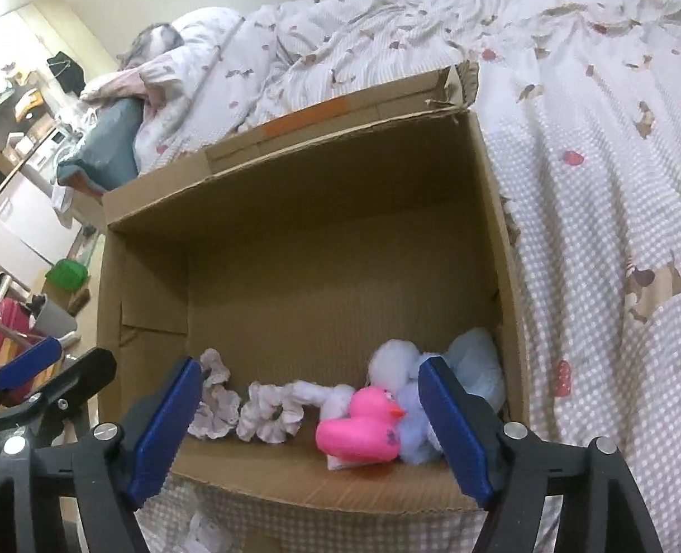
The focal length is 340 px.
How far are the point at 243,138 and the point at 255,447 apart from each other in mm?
326

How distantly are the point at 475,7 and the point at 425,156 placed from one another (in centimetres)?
81.7

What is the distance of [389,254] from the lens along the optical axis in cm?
25.6

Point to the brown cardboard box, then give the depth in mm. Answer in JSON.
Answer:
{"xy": [304, 243], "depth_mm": 285}

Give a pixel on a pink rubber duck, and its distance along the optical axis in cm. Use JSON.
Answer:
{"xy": [363, 425], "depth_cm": 17.1}

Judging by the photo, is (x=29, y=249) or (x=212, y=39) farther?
(x=29, y=249)

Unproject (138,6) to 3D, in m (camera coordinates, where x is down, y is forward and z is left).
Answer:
(-1.282, 1.029, 0.918)

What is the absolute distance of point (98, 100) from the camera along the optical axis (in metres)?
0.59

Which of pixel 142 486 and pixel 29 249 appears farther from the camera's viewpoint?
pixel 29 249

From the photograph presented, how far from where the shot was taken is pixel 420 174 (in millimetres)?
206

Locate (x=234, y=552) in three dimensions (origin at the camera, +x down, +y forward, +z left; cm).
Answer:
(21.5, 19.3, 7.6)

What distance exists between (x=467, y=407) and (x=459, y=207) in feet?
0.60

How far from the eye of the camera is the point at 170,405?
3.27 inches

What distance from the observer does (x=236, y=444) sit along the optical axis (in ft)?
0.80

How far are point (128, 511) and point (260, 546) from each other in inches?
8.05

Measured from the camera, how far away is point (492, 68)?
1.284ft

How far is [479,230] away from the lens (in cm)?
23.1

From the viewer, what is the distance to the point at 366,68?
1.791 feet

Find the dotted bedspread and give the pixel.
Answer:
(623, 277)

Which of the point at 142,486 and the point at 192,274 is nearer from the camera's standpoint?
the point at 142,486
